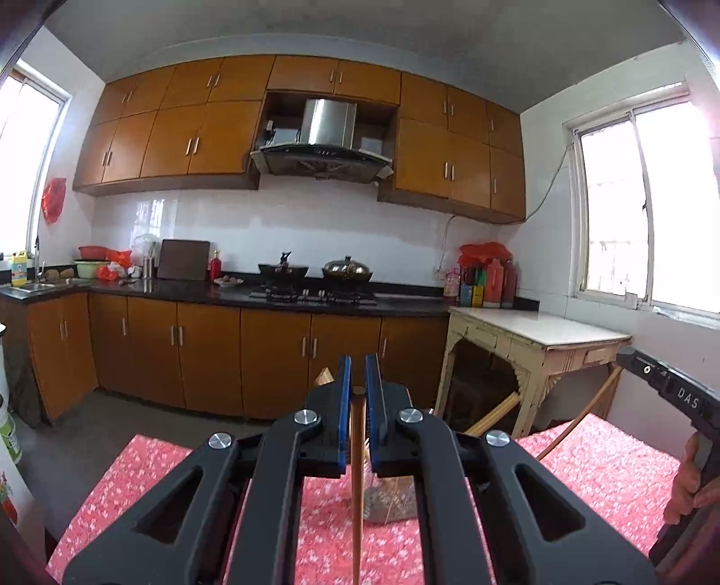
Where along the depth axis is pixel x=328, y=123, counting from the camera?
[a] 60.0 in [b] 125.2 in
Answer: a
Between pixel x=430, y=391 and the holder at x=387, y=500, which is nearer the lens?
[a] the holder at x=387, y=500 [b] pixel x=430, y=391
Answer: a
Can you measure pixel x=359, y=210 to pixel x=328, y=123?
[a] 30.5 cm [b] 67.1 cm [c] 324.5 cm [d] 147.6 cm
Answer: b
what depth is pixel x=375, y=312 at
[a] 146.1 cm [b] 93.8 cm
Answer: a
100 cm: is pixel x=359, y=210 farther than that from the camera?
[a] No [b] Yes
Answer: b
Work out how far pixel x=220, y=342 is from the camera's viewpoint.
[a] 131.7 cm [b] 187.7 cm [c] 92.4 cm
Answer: a
